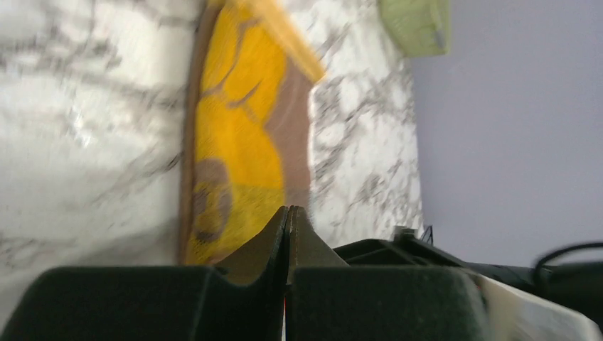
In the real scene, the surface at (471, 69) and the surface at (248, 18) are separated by 637 millimetres, point to point.
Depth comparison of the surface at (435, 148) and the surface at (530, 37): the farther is the surface at (435, 148).
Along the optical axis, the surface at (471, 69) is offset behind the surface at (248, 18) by 476 millimetres.
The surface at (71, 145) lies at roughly 131 millimetres from the camera.
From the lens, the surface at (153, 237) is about 161 millimetres away.
